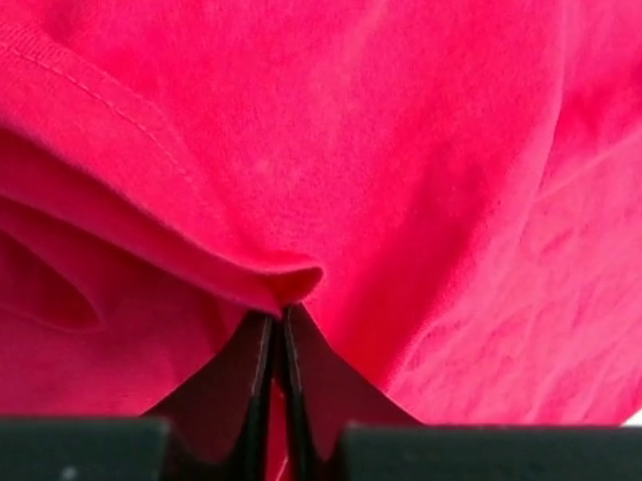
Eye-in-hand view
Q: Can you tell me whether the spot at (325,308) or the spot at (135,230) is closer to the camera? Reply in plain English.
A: It looks like the spot at (135,230) is nearer.
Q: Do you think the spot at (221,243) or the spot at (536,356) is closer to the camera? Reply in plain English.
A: Closer: the spot at (221,243)
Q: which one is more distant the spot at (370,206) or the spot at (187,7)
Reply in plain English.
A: Looks like the spot at (370,206).
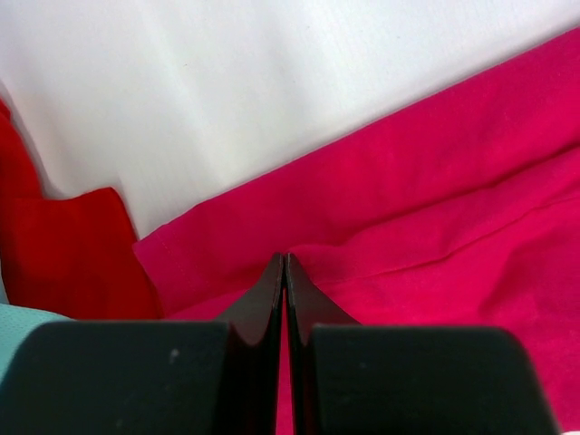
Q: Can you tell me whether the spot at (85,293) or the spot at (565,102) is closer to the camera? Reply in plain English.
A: It looks like the spot at (565,102) is nearer.
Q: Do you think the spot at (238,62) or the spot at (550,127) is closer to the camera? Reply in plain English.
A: Closer: the spot at (550,127)
